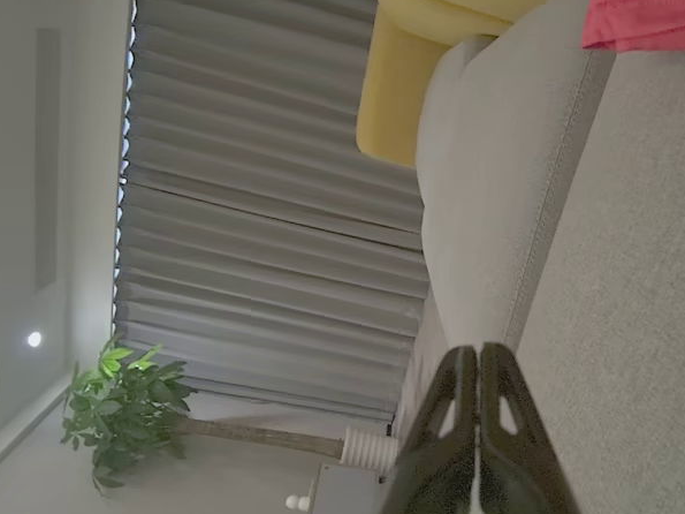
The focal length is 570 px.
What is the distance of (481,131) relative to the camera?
846 millimetres

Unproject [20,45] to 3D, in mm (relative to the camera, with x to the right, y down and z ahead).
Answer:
(-1502, -993, 3182)

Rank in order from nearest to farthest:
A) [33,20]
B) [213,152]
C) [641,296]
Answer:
[641,296] < [33,20] < [213,152]

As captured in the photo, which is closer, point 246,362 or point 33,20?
point 33,20

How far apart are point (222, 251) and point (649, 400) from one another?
3.82m

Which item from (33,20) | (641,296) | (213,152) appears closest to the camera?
(641,296)

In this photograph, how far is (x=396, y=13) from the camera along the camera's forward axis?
2.03 m

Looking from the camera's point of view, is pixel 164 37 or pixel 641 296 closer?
pixel 641 296

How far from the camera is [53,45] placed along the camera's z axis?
342.9 cm

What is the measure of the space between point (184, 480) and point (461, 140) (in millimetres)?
2956

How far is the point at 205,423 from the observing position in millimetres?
3590

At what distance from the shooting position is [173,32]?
3577 mm

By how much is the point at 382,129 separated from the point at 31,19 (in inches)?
70.64

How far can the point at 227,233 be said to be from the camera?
3877 millimetres

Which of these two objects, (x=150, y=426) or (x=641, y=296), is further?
(x=150, y=426)

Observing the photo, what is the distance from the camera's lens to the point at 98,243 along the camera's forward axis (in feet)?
12.98

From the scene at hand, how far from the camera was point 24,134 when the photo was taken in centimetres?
338.9

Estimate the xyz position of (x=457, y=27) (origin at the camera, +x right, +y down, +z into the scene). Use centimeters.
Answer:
(34.7, -68.7, 174.3)

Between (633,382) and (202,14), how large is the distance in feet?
12.10

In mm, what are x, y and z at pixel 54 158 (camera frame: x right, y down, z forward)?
(-1578, -535, 3674)

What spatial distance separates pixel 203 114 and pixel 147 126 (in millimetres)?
334

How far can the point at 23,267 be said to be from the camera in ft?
11.85

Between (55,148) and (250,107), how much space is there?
1.09m
